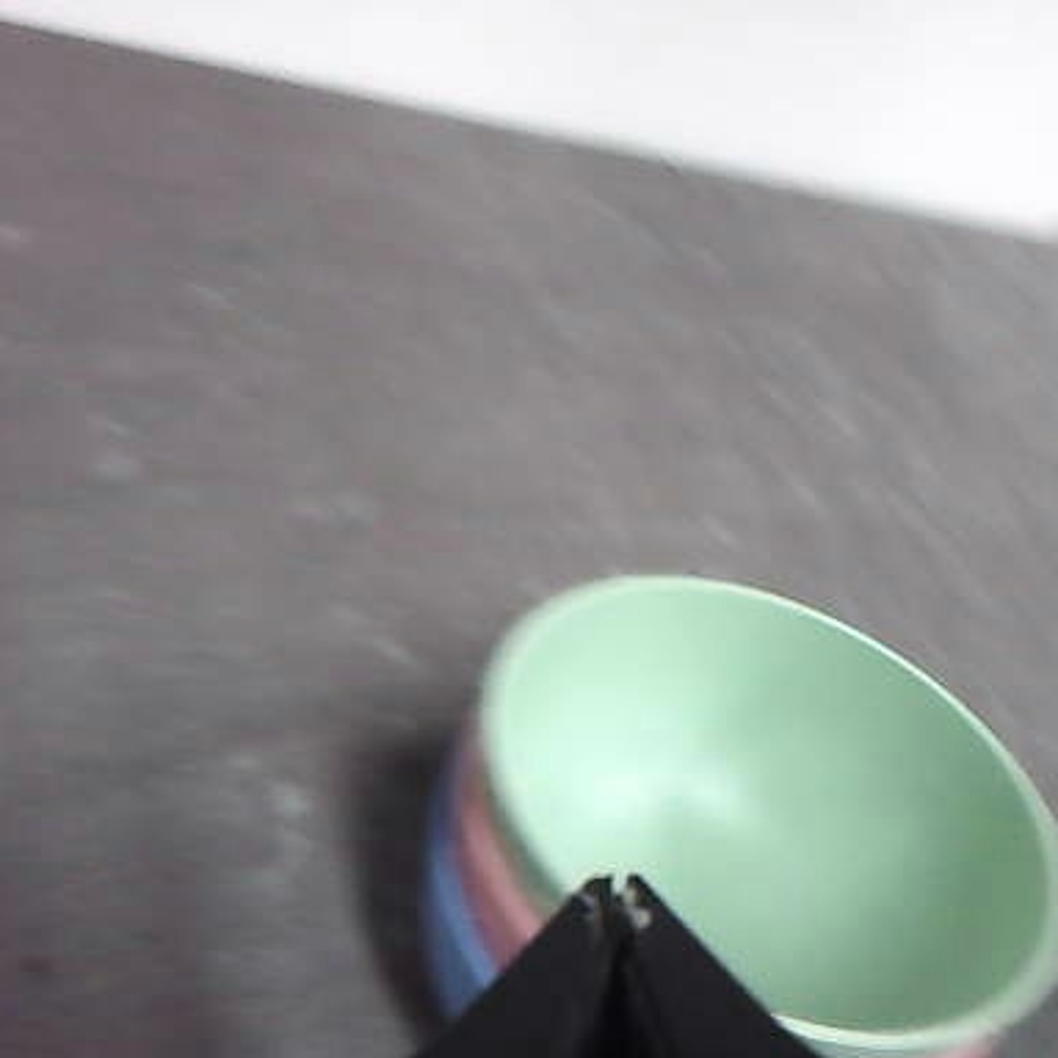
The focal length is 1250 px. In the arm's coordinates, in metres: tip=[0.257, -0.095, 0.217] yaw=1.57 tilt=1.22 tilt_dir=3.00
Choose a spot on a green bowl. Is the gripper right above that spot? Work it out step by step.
Green bowl: pixel (777, 802)
Going straight down, the gripper lands: below the image
Offset right in the image ≈ 0.115 m
Offset up in the image ≈ 0.182 m
Image right, in the arm's axes = (cos(yaw), sin(yaw)) = (cos(1.57), sin(1.57)) = (0.001, 1.000)
Image up, in the arm's axes = (-sin(yaw), cos(yaw)) = (-1.000, 0.001)
Move = offset right × image right + offset up × image up = 0.115 × (0.001, 1.000) + 0.182 × (-1.000, 0.001) = (-0.182, 0.115) m
Target = tip + move = (0.257, -0.095) + (-0.182, 0.115) = (0.075, 0.020) m
Length of the move = √((-0.182)² + 0.115²) = 0.215 m
Lined up (within 0.02 m)? 0.215 ≥ 0.02, so no
